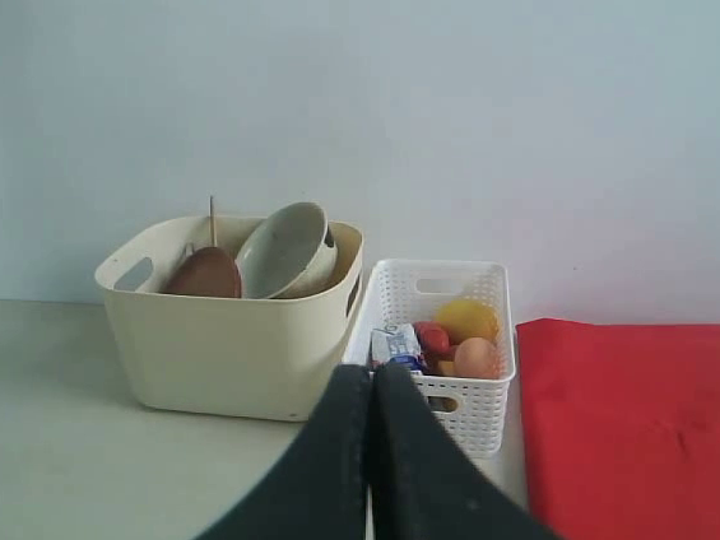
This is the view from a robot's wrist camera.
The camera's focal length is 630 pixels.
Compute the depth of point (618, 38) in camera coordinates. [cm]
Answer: 57.0 centimeters
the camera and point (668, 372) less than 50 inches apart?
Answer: yes
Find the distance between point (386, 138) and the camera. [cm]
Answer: 66.0 centimeters
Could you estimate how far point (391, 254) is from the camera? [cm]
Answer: 72.8 centimeters
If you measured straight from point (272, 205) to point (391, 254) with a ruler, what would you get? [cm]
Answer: 15.0 centimeters
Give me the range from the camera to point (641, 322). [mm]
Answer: 710 millimeters
